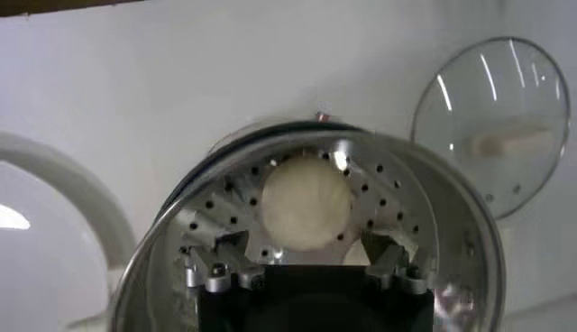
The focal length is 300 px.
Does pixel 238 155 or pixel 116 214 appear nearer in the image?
pixel 238 155

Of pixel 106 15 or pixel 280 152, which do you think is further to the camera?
pixel 106 15

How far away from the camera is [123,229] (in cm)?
37.9

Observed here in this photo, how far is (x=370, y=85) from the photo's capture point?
401 millimetres

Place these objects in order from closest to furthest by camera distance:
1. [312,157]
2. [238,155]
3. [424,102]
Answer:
[238,155]
[312,157]
[424,102]

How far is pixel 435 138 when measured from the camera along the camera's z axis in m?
0.436

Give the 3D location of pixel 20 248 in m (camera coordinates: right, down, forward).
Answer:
(-0.329, 0.098, 0.355)

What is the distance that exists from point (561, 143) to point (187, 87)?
1.942ft

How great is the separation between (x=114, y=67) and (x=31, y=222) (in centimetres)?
20.9

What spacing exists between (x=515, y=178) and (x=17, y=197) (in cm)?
69.9

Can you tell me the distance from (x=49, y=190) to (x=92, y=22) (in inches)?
7.64

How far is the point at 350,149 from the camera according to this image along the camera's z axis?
0.846 ft

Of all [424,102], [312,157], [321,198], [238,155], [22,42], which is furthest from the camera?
[424,102]

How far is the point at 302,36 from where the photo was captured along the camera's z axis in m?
0.372

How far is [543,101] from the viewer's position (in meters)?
0.460

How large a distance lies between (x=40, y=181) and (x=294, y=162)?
0.293 meters

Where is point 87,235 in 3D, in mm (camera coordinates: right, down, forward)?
(-244, 80, 348)

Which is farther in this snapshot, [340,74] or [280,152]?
[340,74]

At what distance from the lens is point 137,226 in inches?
15.02

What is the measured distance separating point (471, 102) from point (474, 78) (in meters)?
0.033

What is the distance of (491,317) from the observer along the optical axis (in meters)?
0.242

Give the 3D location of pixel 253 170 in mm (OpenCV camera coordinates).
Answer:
(-32, 2, 249)

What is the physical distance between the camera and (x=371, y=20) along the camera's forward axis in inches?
15.09
